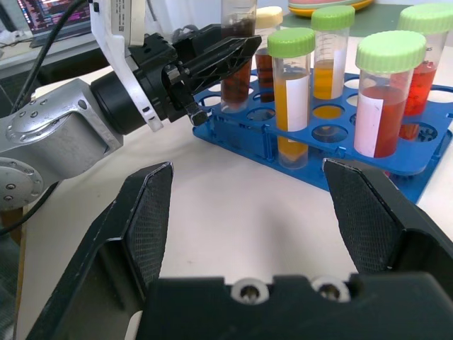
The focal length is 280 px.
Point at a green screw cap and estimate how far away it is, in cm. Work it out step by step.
Location: (291, 42)
Endpoints: (268, 42), (314, 42)
Size in the image = 314 - 268 = 46 px
Actual size ≈ 3.2 cm
Distance = focal length * actual size / size in the image = 280 * 3.2 / 46 = 19.5 cm
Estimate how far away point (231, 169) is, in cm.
27.1
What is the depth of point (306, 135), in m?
0.22
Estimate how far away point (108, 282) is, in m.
0.06
